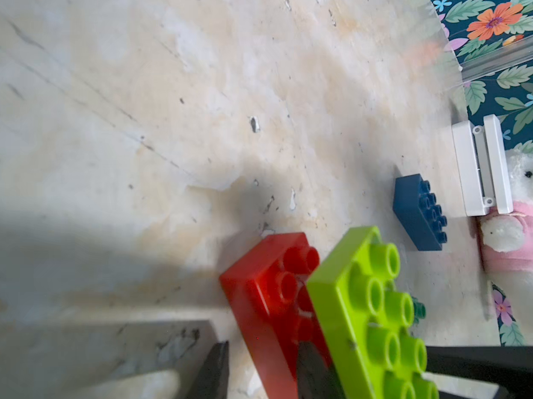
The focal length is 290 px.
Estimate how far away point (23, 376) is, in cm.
6.1
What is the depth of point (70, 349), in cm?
6.8
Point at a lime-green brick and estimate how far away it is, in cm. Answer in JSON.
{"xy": [364, 312], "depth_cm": 7.2}
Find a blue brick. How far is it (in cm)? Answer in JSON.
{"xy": [418, 211], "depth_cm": 21.0}
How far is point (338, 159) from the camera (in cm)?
16.9
